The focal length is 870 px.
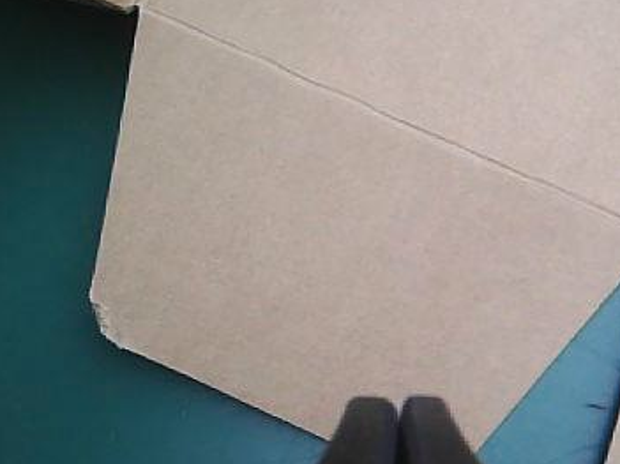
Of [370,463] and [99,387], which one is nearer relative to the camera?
[370,463]

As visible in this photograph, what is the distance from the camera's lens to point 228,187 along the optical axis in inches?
10.93

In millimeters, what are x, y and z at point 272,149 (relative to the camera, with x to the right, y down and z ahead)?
(-12, -27, 280)

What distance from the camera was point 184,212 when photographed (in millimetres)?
277

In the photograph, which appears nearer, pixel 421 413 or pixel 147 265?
pixel 421 413

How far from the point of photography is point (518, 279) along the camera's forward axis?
0.261 metres

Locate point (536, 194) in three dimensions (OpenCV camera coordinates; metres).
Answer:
(0.071, -0.012, 0.268)

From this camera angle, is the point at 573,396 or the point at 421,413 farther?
the point at 573,396

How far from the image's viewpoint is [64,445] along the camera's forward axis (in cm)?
25.9

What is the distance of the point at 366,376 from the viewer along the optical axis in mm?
255

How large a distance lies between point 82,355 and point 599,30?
194mm

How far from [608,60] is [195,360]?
16.3 cm

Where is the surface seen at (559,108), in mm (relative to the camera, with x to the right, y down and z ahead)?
(80, -40, 276)

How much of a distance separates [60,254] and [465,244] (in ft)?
0.407

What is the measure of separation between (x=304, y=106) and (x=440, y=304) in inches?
3.09

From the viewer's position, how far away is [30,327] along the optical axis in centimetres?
27.0

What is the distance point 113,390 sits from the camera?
10.33 inches

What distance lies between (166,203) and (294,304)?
2.05 inches

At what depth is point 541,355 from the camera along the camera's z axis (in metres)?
0.253

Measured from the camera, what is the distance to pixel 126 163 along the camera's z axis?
284mm

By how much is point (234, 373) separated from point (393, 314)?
0.050 meters
